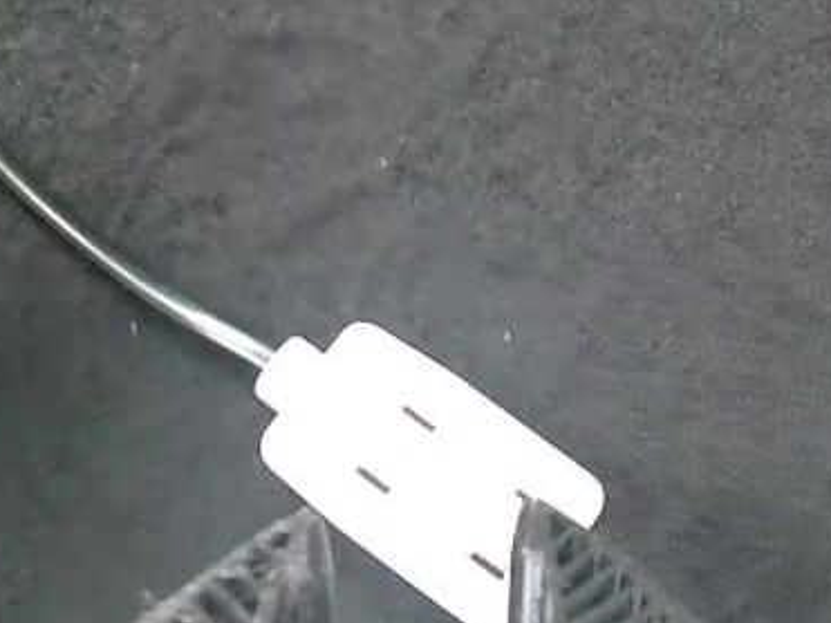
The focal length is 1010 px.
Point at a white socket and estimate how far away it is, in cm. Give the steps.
Position in the image: (413, 460)
Edges: (357, 543), (472, 385)
Apparent size = sqrt((472 - 357)^2 + (543 - 385)^2) = 195 px
True size ≈ 3.2 cm
Depth = focal length * true size / apparent size = 1010 * 3.2 / 195 = 16.6 cm
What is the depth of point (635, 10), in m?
0.188
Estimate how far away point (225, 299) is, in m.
0.179
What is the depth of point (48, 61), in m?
0.183
